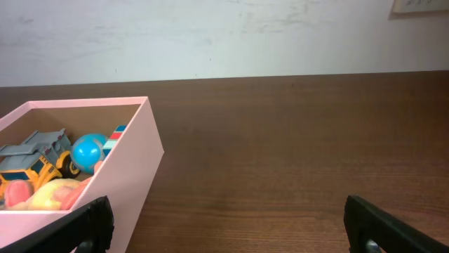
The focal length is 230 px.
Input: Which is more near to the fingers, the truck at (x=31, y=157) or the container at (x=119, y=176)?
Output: The container — that one's closer.
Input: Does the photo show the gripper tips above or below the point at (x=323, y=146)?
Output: The gripper tips appear below the point at (x=323, y=146) in the photo.
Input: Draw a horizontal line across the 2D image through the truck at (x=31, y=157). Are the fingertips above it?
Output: No.
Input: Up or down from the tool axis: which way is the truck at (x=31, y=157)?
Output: The gripper should go down.
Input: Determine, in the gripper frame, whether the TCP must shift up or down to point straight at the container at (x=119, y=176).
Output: Go down.
